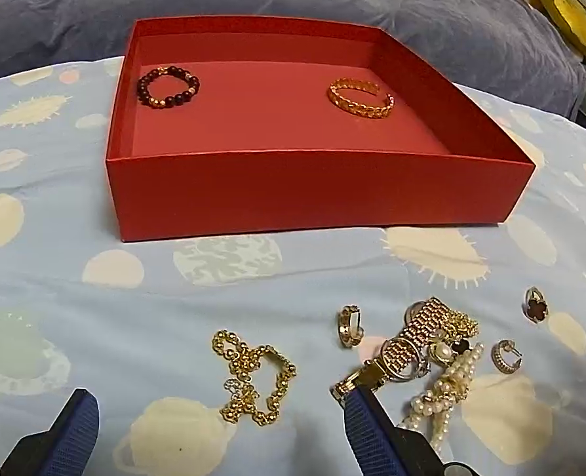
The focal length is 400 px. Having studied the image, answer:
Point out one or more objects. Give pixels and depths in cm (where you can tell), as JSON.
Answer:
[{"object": "red box", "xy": [313, 192], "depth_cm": 19.5}, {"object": "gold bangle", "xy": [360, 98]}, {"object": "gold chain", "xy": [254, 382]}, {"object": "dark bead bracelet", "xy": [169, 88]}]

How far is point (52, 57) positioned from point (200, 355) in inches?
30.60

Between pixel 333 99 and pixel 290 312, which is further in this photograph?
pixel 333 99

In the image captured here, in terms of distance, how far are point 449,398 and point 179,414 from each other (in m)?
0.106

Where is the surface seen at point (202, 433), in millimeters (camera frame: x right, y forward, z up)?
(-31, 130, -69)

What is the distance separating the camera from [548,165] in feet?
1.167

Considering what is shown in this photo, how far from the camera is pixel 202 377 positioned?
0.479 ft

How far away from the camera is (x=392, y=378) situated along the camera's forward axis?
0.161 metres

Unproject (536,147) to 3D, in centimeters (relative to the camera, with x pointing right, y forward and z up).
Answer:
(26.8, 38.0, 10.5)

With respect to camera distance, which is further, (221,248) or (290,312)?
(221,248)

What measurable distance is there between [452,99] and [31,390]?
0.326 meters

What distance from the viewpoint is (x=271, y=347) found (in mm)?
161

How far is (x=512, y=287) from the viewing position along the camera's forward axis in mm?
216

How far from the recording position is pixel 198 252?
0.627ft

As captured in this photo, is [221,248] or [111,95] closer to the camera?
[221,248]

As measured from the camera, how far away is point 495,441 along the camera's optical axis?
14.6cm

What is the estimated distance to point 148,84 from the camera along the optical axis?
0.309 metres

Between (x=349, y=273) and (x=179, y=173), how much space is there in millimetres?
92
